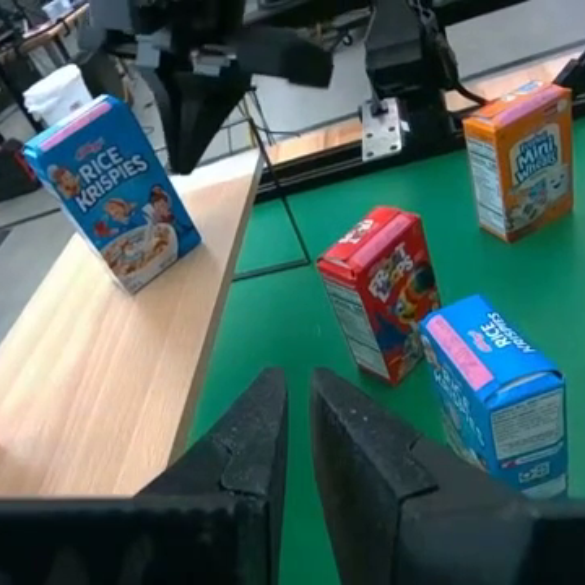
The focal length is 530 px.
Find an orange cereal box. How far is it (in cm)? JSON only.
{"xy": [517, 129], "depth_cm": 43.1}
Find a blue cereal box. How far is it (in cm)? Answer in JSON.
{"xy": [91, 160], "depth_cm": 34.1}
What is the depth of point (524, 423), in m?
0.259
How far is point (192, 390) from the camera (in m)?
0.302
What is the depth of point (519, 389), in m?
0.248
